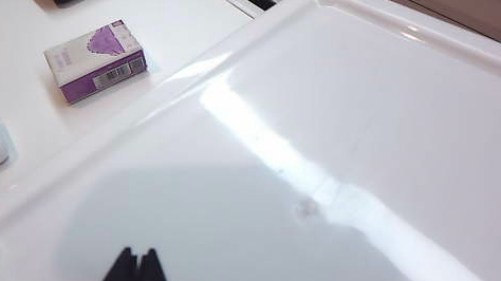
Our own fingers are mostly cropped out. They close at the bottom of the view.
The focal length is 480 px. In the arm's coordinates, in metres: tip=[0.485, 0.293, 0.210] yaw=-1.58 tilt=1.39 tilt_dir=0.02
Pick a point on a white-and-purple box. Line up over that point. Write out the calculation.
White-and-purple box: at (96, 60)
Where the gripper would land: below the image
Offset right in the image: about -0.093 m
Offset up in the image: about 0.260 m
Image right, in the arm's axes = (cos(yaw), sin(yaw)) = (cos(-1.58), sin(-1.58)) = (-0.009, -1.000)
Image up, in the arm's axes = (-sin(yaw), cos(yaw)) = (1.000, -0.009)
Move = offset right * image right + offset up * image up = -0.093 * (-0.009, -1.000) + 0.260 * (1.000, -0.009) = (0.261, 0.091) m
Goal = tip + move = (0.485, 0.293) + (0.261, 0.091) = (0.746, 0.384) m
Distance to move = sqrt(0.261^2 + 0.091^2) = 0.276 m
Lined up to begin with (within 0.02 m)? 0.276 >= 0.02, so no
